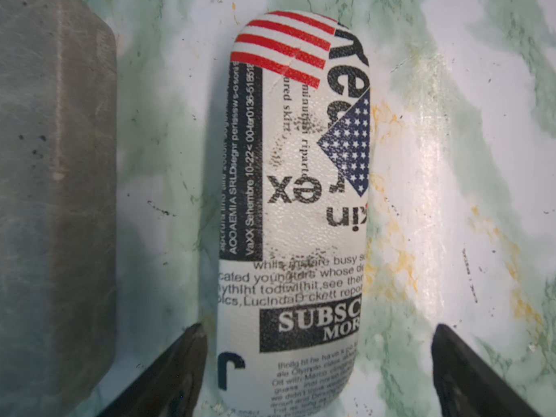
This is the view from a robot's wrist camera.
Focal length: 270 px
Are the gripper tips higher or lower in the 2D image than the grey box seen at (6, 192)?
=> Lower.
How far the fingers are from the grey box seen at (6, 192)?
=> Approx. 4.8in.
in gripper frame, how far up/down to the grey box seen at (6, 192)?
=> Up by 1.6in.
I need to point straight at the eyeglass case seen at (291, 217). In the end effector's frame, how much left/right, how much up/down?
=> Left by 0.4in, up by 1.2in.
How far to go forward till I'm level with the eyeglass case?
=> Approx. 1.0in.
